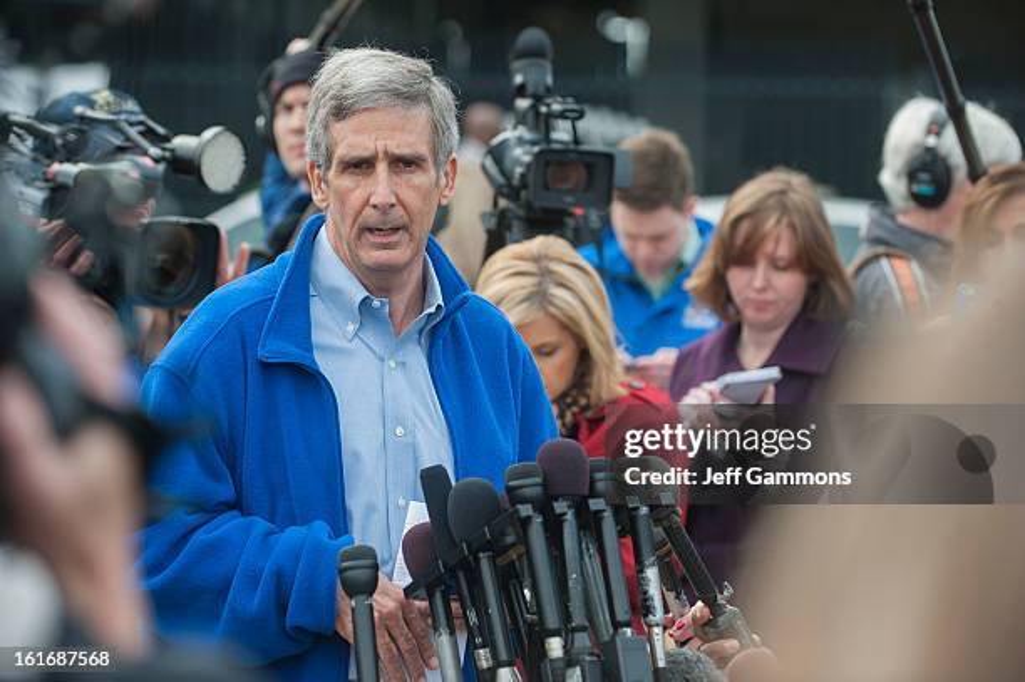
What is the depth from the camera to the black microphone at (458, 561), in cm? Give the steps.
Opposite edges: (432, 466), (478, 681)
Real size across the line of sight ≈ 28.4 cm
Size in pixels = sqrt((478 - 432)^2 + (681 - 466)^2) = 220 px
Focal length ≈ 3800 px
Depth = focal length * real size / size in pixels = 3800 * 28.4 / 220 = 490.5 cm
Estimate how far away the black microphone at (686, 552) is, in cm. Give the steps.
Opposite edges: (646, 456), (741, 648)
Real size across the line of sight ≈ 29.2 cm
Size in pixels = sqrt((741 - 646)^2 + (648 - 456)^2) = 214 px
Depth = focal length * real size / size in pixels = 3800 * 29.2 / 214 = 518.5 cm
